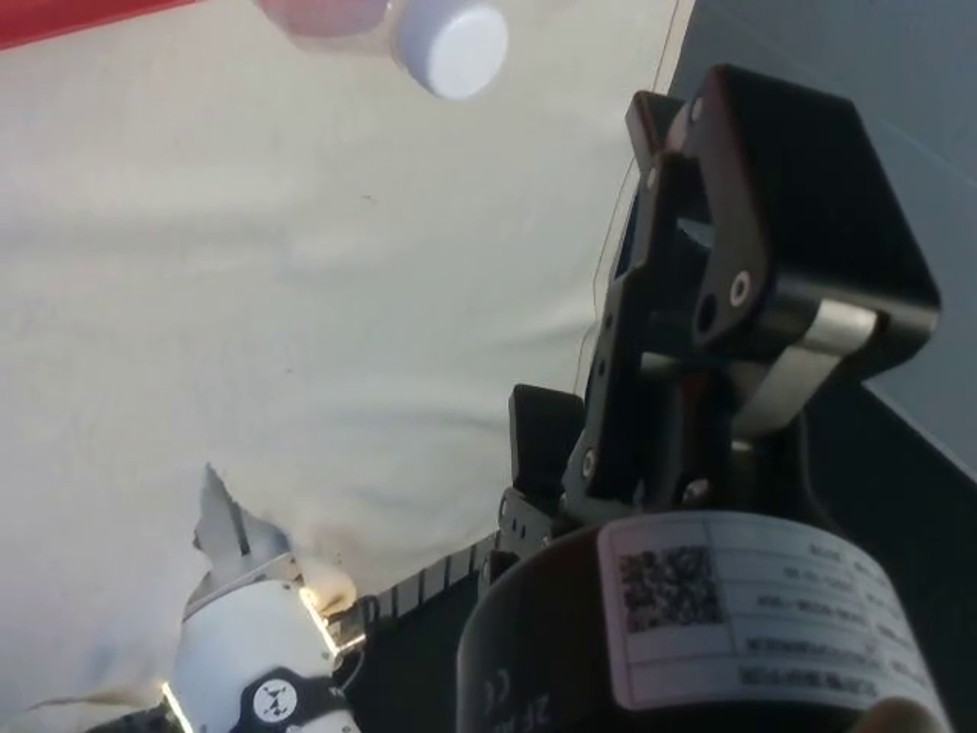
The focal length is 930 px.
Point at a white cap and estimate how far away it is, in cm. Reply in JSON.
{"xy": [452, 41], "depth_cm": 27.2}
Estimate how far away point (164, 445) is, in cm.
68.6
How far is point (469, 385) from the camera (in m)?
0.89
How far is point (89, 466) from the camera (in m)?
0.66
